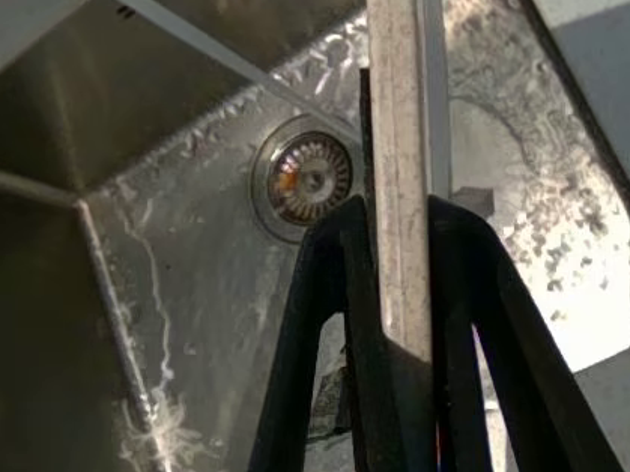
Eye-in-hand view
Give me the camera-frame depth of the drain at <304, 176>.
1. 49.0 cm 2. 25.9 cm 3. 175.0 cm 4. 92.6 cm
4
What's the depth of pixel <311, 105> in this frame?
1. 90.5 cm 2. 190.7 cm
1
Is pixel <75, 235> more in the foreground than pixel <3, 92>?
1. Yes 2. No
2
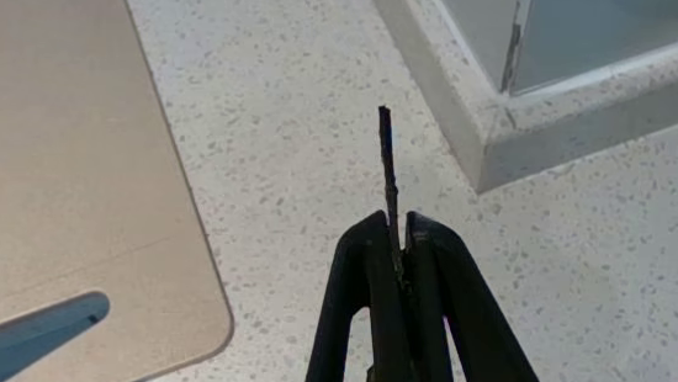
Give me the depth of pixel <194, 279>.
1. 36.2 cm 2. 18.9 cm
1
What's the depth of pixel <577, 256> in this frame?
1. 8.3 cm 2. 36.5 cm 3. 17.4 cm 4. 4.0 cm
2
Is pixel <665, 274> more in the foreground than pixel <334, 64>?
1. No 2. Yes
2
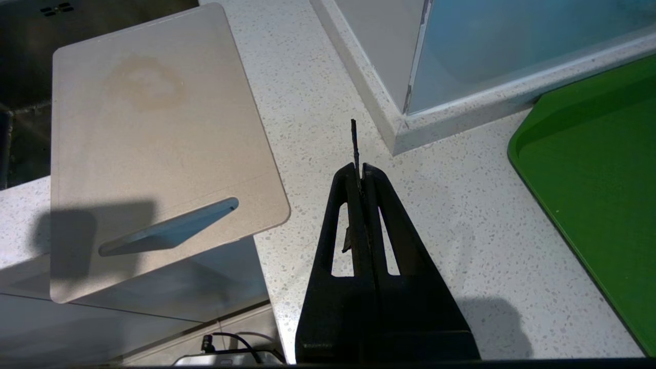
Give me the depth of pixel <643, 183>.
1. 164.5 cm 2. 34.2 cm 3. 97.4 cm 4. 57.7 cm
2
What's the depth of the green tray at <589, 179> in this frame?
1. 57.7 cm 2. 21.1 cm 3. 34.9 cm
3
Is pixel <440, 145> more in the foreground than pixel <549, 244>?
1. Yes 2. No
2
